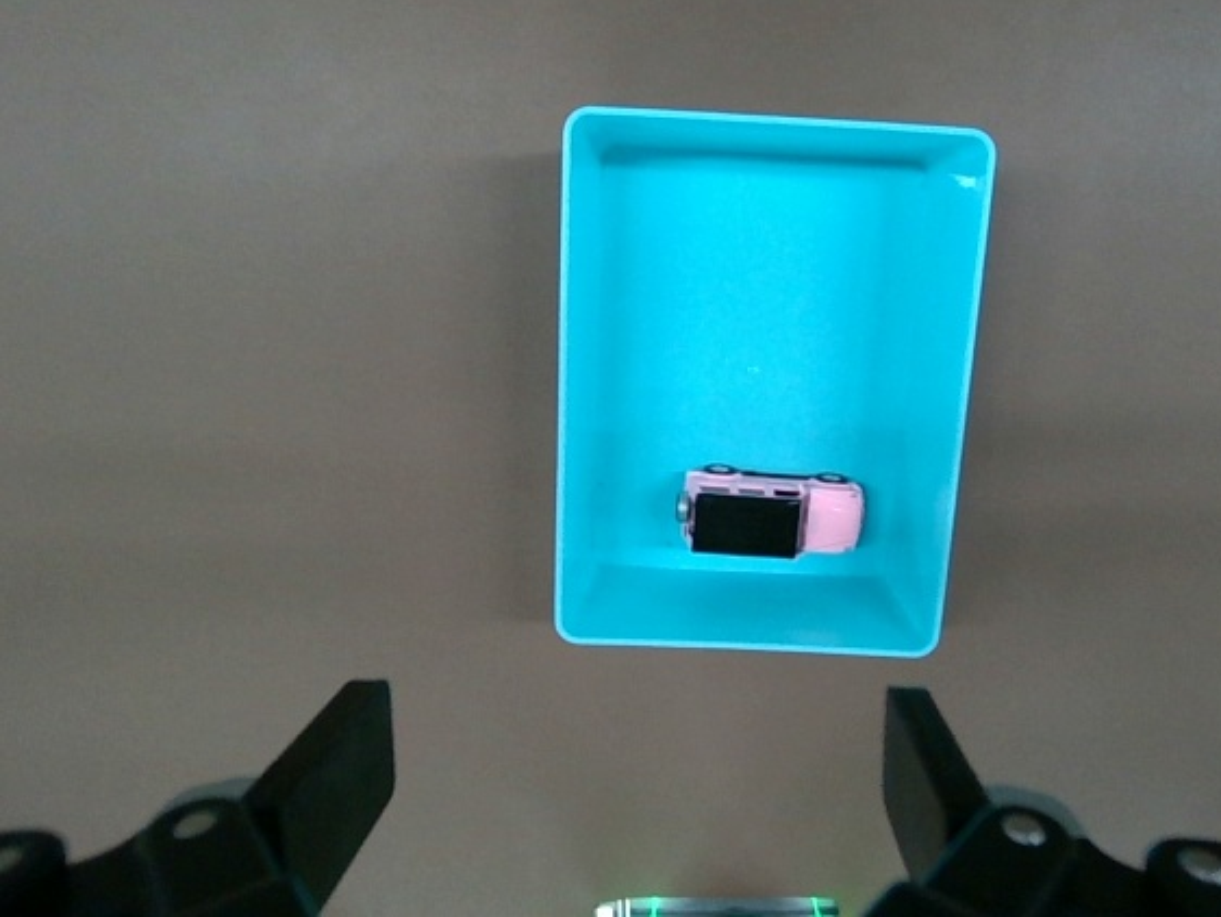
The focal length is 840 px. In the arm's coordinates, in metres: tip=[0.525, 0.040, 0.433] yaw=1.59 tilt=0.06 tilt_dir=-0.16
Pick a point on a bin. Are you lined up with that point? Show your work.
Bin: at (631, 353)
Going straight down, the gripper lands at: (685, 377)
Offset right in the picture ≈ -0.037 m
Offset up in the picture ≈ 0.018 m
Picture right, in the arm's axes = (cos(yaw), sin(yaw)) = (cos(1.59), sin(1.59)) = (-0.019, 1.000)
Picture up, in the arm's axes = (-sin(yaw), cos(yaw)) = (-1.000, -0.019)
Move = offset right * picture right + offset up * picture up = -0.037 * (-0.019, 1.000) + 0.018 * (-1.000, -0.019) = (-0.017, -0.037) m
Target = tip + move = (0.525, 0.040) + (-0.017, -0.037) = (0.508, 0.003) m
Distance to move = sqrt((-0.017)^2 + (-0.037)^2) = 0.041 m
Lined up (within 0.02 m)? 0.041 >= 0.02, so no
